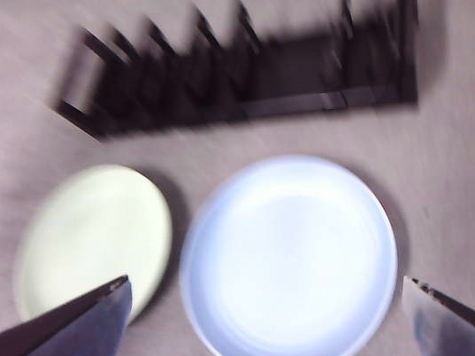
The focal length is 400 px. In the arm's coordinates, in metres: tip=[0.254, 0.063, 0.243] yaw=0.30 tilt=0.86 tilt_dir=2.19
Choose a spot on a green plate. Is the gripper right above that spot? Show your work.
Green plate: at (93, 233)
Where the gripper would land: (366, 353)
Offset right in the picture ≈ -0.309 m
Offset up in the picture ≈ 0.139 m
Picture right, in the arm's axes = (cos(yaw), sin(yaw)) = (cos(0.30), sin(0.30)) = (0.955, 0.296)
Picture up, in the arm's axes = (-sin(yaw), cos(yaw)) = (-0.296, 0.955)
Move = offset right * picture right + offset up * picture up = -0.309 * (0.955, 0.296) + 0.139 * (-0.296, 0.955) = (-0.336, 0.041) m
Target = tip + move = (0.254, 0.063) + (-0.336, 0.041) = (-0.082, 0.104) m
Distance to move = sqrt((-0.336)^2 + 0.041^2) = 0.338 m
Lined up (within 0.02 m)? 0.338 >= 0.02, so no
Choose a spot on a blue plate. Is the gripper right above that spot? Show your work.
Blue plate: at (288, 265)
Where the gripper would land: (366, 353)
Offset right in the picture ≈ -0.067 m
Offset up in the picture ≈ 0.079 m
Picture right, in the arm's axes = (cos(yaw), sin(yaw)) = (cos(0.30), sin(0.30)) = (0.955, 0.296)
Picture up, in the arm's axes = (-sin(yaw), cos(yaw)) = (-0.296, 0.955)
Move = offset right * picture right + offset up * picture up = -0.067 * (0.955, 0.296) + 0.079 * (-0.296, 0.955) = (-0.087, 0.056) m
Target = tip + move = (0.254, 0.063) + (-0.087, 0.056) = (0.167, 0.119) m
Distance to move = sqrt((-0.087)^2 + 0.056^2) = 0.103 m
Lined up (within 0.02 m)? 0.103 >= 0.02, so no
